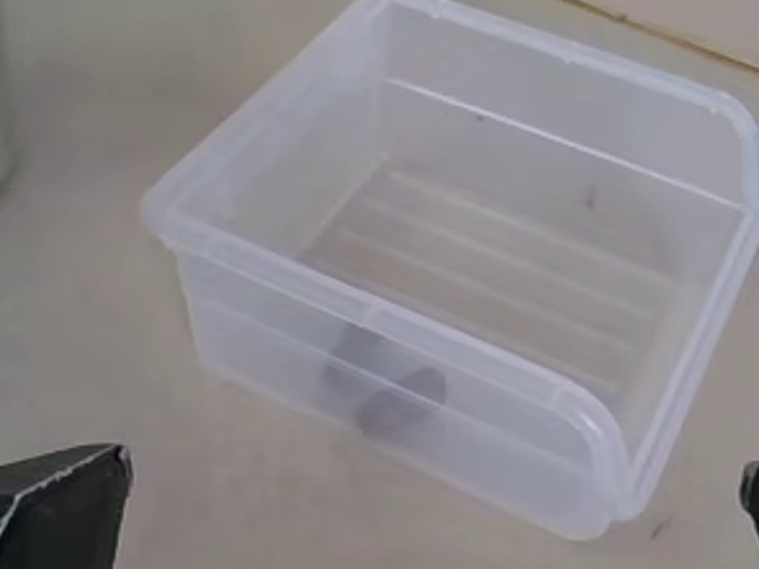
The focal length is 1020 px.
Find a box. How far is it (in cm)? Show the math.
Position in the image: (389, 356)
Endpoints: (211, 132), (713, 345)
Size in pixels = √((713 − 211)² + (345 − 132)²) = 545 px
Actual size ≈ 11.7 cm
Distance from the camera = focal length × actual size ÷ size in pixels = 1020 × 11.7 ÷ 545 = 21.9 cm
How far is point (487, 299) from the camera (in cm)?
24.5
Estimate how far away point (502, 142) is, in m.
0.265
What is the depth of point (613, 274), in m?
0.254
